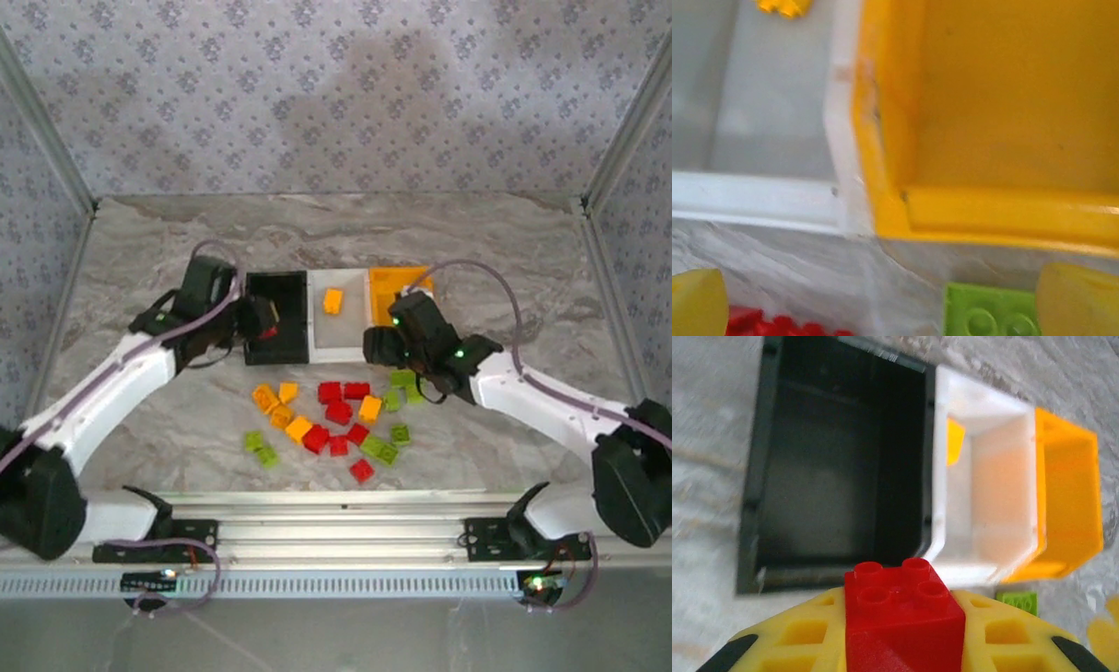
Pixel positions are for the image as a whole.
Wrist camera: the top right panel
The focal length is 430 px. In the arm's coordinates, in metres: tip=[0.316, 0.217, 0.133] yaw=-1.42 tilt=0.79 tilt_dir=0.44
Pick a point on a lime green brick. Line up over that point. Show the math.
Lime green brick: pixel (996, 328)
Where the gripper would land: (950, 271)
Offset right in the picture ≈ 0.019 m
Offset up in the picture ≈ -0.023 m
Picture right, in the arm's axes = (cos(yaw), sin(yaw)) = (cos(-1.42), sin(-1.42)) = (0.150, -0.989)
Picture up, in the arm's axes = (-sin(yaw), cos(yaw)) = (0.989, 0.150)
Move = offset right × picture right + offset up × picture up = 0.019 × (0.150, -0.989) + (-0.023) × (0.989, 0.150) = (-0.020, -0.022) m
New position = tip + move = (0.316, 0.217) + (-0.020, -0.022) = (0.296, 0.195) m
Distance to move = √((-0.020)² + (-0.022)²) = 0.030 m
Already lined up (within 0.02 m)? 0.030 ≥ 0.02, so no
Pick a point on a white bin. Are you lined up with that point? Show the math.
White bin: pixel (744, 190)
Where the gripper would land: (950, 271)
Offset right in the picture ≈ -0.084 m
Offset up in the picture ≈ 0.036 m
Picture right, in the arm's axes = (cos(yaw), sin(yaw)) = (cos(-1.42), sin(-1.42)) = (0.150, -0.989)
Picture up, in the arm's axes = (-sin(yaw), cos(yaw)) = (0.989, 0.150)
Move = offset right × picture right + offset up × picture up = -0.084 × (0.150, -0.989) + 0.036 × (0.989, 0.150) = (0.023, 0.088) m
New position = tip + move = (0.316, 0.217) + (0.023, 0.088) = (0.339, 0.305) m
Distance to move = √(0.023² + 0.088²) = 0.091 m
Lined up (within 0.02 m)? 0.091 ≥ 0.02, so no
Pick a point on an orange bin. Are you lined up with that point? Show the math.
Orange bin: pixel (1018, 82)
Where the gripper would land: (950, 271)
Offset right in the picture ≈ 0.040 m
Offset up in the picture ≈ 0.088 m
Picture right, in the arm's axes = (cos(yaw), sin(yaw)) = (cos(-1.42), sin(-1.42)) = (0.150, -0.989)
Picture up, in the arm's axes = (-sin(yaw), cos(yaw)) = (0.989, 0.150)
Move = offset right × picture right + offset up × picture up = 0.040 × (0.150, -0.989) + 0.088 × (0.989, 0.150) = (0.093, -0.026) m
New position = tip + move = (0.316, 0.217) + (0.093, -0.026) = (0.409, 0.191) m
Distance to move = √(0.093² + (-0.026)²) = 0.097 m
Lined up (within 0.02 m)? 0.097 ≥ 0.02, so no
